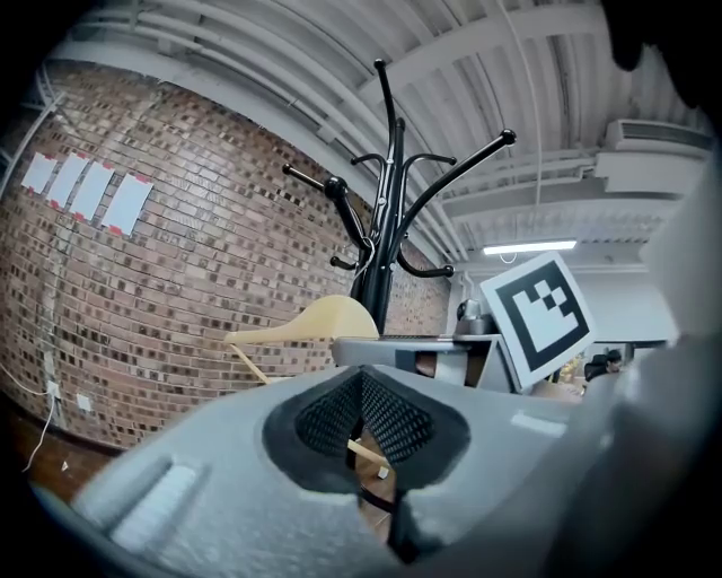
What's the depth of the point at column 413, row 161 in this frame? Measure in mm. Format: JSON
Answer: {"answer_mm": 314}
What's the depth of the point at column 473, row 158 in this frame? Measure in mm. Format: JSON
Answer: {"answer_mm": 168}
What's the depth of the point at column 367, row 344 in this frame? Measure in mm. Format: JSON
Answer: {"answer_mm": 132}
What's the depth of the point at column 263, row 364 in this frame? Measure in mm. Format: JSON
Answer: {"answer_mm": 951}
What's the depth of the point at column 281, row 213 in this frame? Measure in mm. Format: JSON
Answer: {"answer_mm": 1038}
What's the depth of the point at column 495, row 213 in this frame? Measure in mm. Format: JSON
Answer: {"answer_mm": 1669}
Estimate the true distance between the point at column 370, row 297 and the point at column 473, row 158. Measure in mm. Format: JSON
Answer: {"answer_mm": 232}
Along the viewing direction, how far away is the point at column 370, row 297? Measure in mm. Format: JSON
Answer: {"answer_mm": 225}
